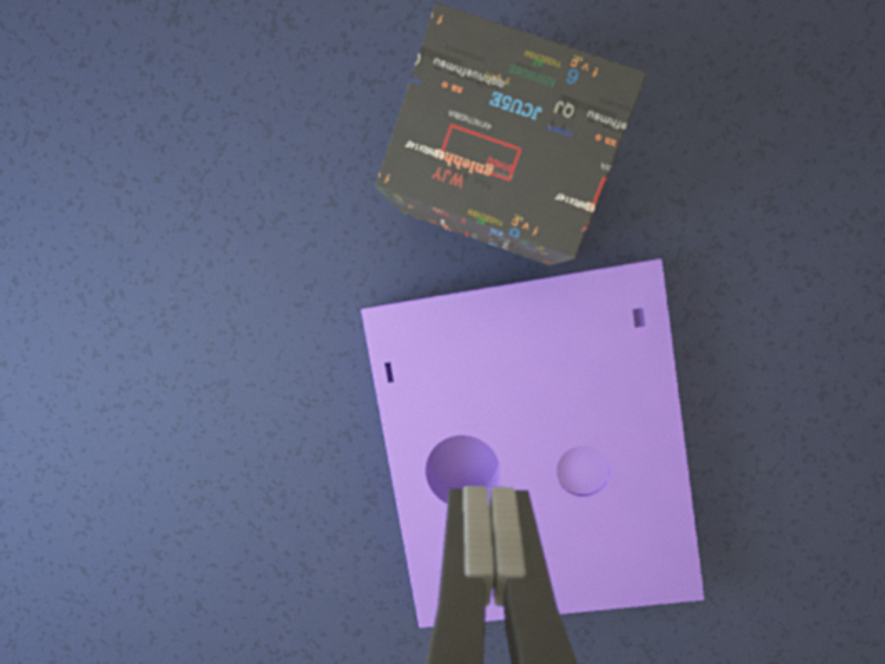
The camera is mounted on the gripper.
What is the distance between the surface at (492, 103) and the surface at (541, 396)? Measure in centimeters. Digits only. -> 16.2
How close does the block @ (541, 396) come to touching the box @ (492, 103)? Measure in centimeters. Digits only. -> 0.7
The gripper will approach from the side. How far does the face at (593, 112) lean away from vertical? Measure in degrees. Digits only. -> 90
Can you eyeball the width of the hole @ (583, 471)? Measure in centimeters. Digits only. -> 3.2
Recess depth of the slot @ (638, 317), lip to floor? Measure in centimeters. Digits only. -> 0.8
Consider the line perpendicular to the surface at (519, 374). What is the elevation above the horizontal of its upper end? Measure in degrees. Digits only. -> 90
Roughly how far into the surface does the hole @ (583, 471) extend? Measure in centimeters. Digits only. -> 0.4
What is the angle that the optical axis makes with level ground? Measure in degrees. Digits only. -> 83
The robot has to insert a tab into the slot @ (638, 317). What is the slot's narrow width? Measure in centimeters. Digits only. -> 0.6
